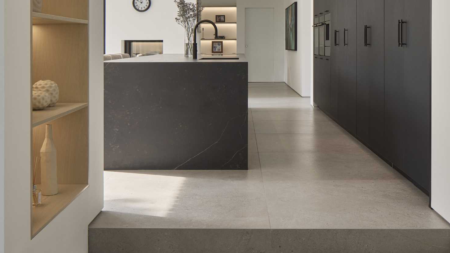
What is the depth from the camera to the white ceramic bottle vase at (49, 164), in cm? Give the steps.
Opposite edges: (46, 124), (50, 196)
Physical span across the line of sight: about 35.9 cm
Apparent span = sqrt((50 - 46)^2 + (196 - 124)^2) = 72 px
Focal length: about 600 px
Depth = focal length * physical span / apparent span = 600 * 35.9 / 72 = 299.2 cm
